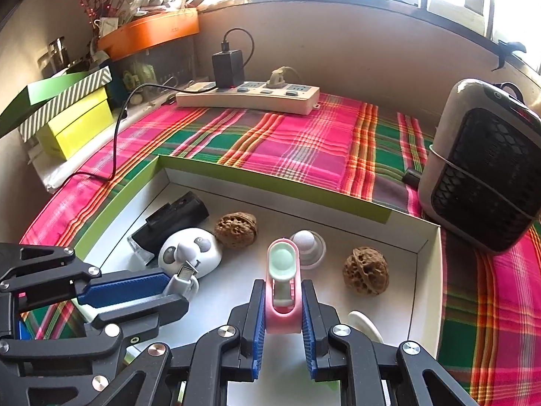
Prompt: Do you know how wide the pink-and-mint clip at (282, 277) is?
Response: The pink-and-mint clip at (282, 277) measures 1.7 centimetres across.

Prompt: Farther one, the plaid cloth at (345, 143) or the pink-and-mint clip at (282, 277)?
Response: Of the plaid cloth at (345, 143) and the pink-and-mint clip at (282, 277), the camera is farther from the plaid cloth.

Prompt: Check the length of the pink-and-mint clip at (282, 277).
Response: Taking its longest dimension, the pink-and-mint clip at (282, 277) measures about 5.0 centimetres.

